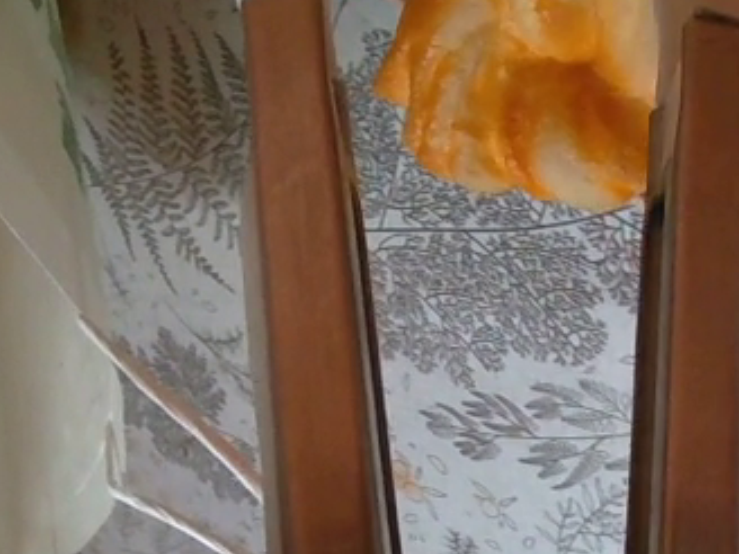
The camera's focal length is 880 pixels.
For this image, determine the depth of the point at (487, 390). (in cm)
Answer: ~27.0 cm
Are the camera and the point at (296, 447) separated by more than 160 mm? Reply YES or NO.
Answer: NO
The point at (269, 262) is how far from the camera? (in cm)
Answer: ~8.3 cm
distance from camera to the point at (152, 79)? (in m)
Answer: ~0.334 m
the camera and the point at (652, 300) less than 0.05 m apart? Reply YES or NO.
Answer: NO
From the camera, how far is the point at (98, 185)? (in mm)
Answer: ~395 mm
